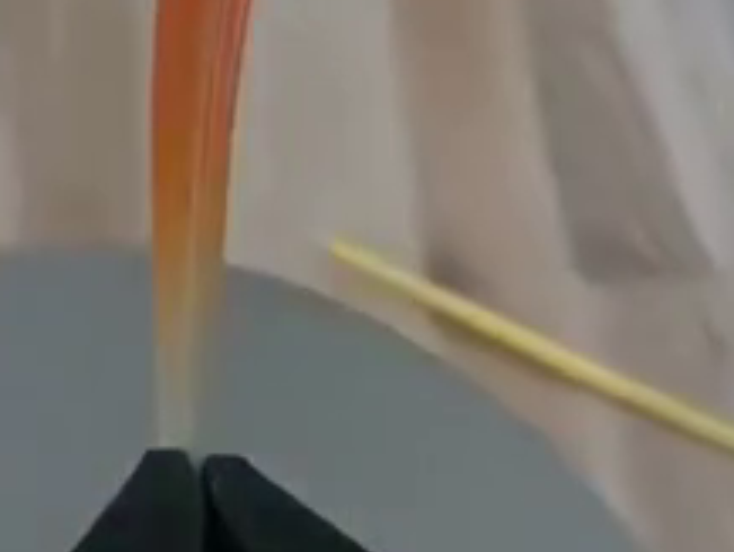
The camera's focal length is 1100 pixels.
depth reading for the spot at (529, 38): 38.6cm
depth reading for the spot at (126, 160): 35.7cm
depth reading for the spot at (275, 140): 36.3cm
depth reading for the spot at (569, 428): 31.6cm
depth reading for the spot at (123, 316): 32.8cm
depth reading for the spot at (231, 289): 33.4cm
